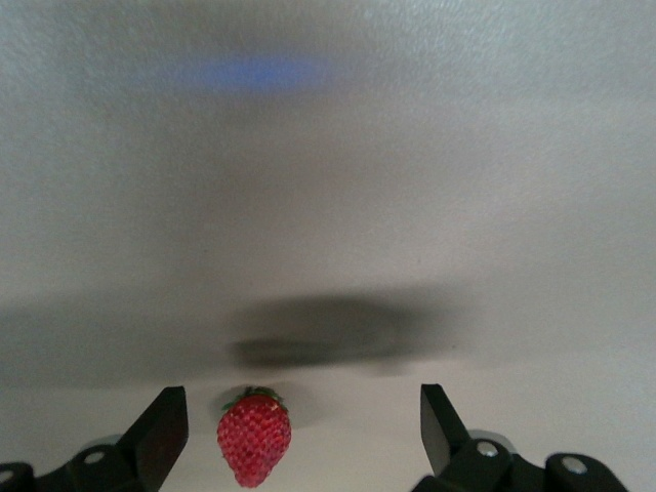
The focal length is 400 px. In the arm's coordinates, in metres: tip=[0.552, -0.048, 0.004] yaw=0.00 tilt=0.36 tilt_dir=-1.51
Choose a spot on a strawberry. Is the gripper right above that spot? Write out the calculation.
Strawberry: at (253, 431)
Going straight down, the gripper lands at: (305, 375)
Gap right in the picture ≈ -0.021 m
Gap up in the picture ≈ -0.010 m
Picture right, in the arm's axes = (cos(yaw), sin(yaw)) = (cos(0.00), sin(0.00)) = (1.000, 0.000)
Picture up, in the arm's axes = (-sin(yaw), cos(yaw)) = (0.000, 1.000)
Move = gap right × picture right + gap up × picture up = -0.021 × (1.000, 0.000) + (-0.010) × (0.000, 1.000) = (-0.021, -0.010) m
Target = tip + move = (0.552, -0.048) + (-0.021, -0.010) = (0.531, -0.058) m
Length of the move = √((-0.021)² + (-0.010)²) = 0.023 m
Lined up (within 0.02 m)? 0.023 ≥ 0.02, so no
